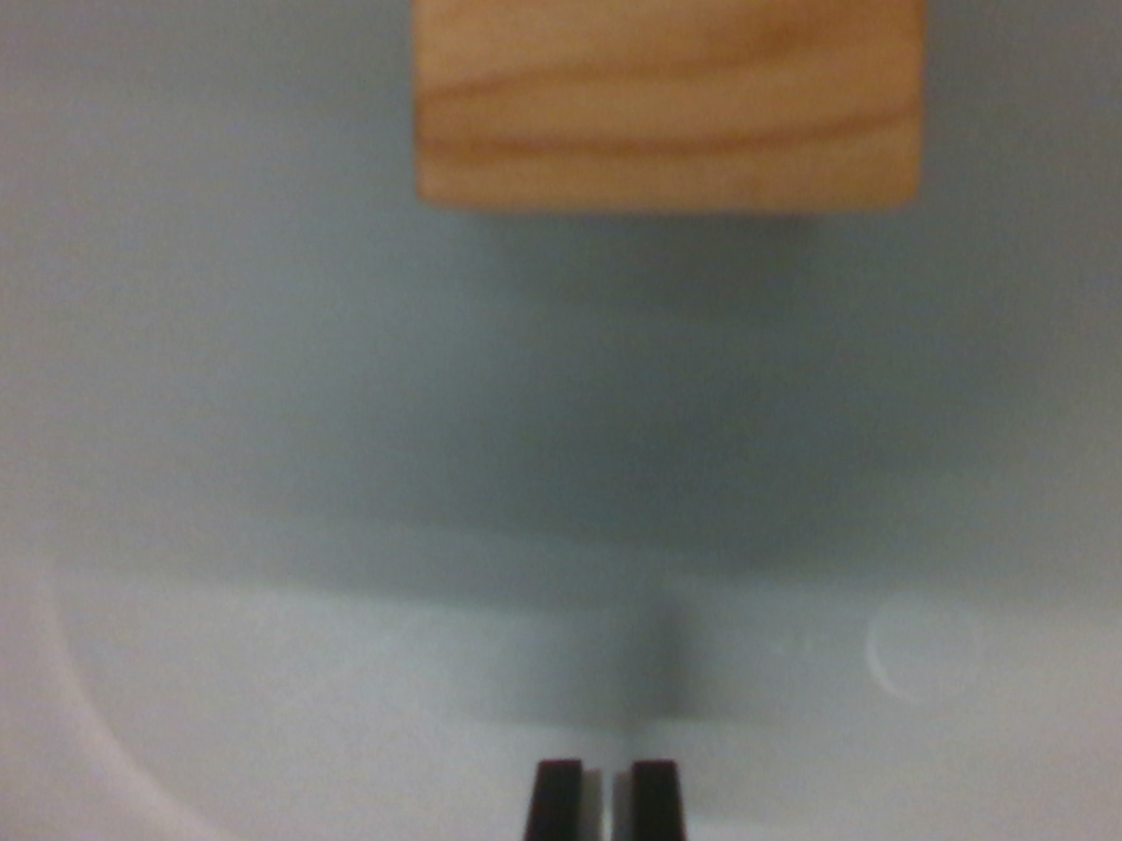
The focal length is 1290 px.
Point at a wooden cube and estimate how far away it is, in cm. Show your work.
Position in the image: (664, 24)
Opposite edges: (413, 30), (924, 30)
Size in the image = 924 − 413 = 511 px
Real size ≈ 4.3 cm
Depth = focal length × real size / size in the image = 1290 × 4.3 / 511 = 10.9 cm
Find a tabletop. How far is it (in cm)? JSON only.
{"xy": [241, 396], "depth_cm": 15.2}
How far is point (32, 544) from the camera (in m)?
0.154
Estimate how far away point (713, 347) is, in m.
0.153
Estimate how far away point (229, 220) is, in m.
0.150
